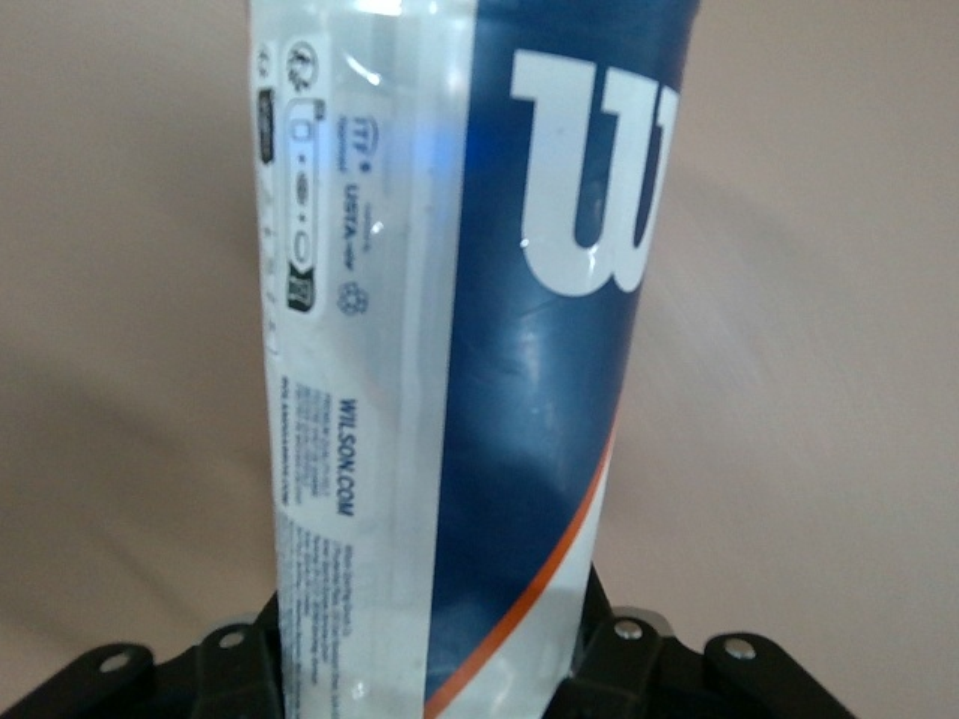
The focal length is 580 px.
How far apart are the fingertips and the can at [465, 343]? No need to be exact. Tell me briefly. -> Straight-line range from the fingertips to the can at [465, 343]: 10 cm.
